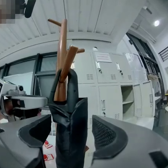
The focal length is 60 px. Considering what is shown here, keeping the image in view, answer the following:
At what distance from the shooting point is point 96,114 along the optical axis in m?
0.560

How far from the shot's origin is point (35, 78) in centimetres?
117.3

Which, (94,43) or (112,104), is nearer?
(112,104)

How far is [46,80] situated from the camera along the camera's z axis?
1.287 meters

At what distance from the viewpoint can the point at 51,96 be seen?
0.104m

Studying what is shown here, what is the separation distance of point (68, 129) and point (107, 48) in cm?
182.2

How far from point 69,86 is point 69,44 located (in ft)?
5.048

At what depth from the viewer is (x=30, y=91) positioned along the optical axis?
1039 mm

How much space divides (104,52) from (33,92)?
1640 mm

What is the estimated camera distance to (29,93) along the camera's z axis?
43.63 inches

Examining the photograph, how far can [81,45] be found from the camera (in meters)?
1.320

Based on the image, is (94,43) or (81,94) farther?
(94,43)

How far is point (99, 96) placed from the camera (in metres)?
0.608

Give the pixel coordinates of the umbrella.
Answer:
[70,143]

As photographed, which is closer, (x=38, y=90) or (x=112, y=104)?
(x=112, y=104)

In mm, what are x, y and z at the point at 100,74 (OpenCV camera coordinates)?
(187, -107, 670)

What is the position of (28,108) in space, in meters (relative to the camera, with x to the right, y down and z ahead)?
(-0.137, 0.062, 0.098)

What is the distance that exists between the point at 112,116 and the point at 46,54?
6.966ft
